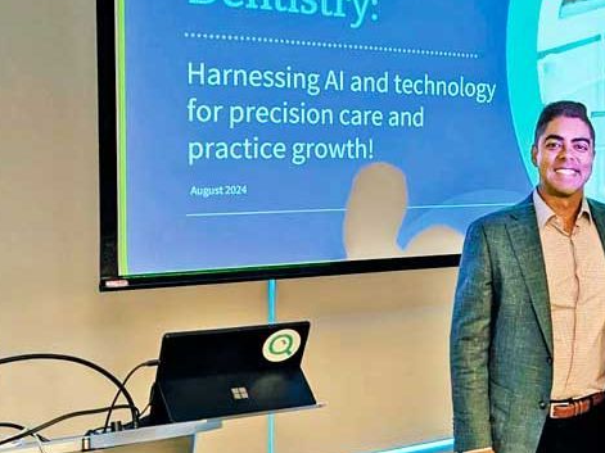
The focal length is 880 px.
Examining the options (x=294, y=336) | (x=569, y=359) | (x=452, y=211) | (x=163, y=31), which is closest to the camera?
(x=294, y=336)

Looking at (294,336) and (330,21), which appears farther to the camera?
(330,21)

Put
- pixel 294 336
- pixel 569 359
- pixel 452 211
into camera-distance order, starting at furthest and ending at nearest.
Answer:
pixel 452 211, pixel 569 359, pixel 294 336

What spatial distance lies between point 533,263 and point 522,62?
70.6 inches

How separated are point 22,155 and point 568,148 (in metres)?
1.88

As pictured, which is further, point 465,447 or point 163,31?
point 163,31

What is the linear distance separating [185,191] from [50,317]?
668mm

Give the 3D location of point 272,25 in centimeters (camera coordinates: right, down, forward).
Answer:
(-10, -71, 316)

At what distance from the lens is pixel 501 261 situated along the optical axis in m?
2.09

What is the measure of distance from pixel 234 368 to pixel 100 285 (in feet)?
5.20

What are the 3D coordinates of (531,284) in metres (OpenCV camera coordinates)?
(0.55, 0.14, 2.07)

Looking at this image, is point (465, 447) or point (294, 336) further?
point (465, 447)

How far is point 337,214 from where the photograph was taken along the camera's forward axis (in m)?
3.31

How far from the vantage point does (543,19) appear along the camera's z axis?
3.69 meters

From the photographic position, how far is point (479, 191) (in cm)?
362

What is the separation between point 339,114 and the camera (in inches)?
130

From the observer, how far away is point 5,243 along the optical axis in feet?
10.2

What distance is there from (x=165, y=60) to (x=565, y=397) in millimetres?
1700

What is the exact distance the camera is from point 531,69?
145 inches

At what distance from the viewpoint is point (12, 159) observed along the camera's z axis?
10.1ft

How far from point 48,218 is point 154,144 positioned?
1.63ft

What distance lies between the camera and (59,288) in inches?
125

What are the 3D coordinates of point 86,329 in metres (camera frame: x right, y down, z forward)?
(-0.77, 0.37, 3.21)
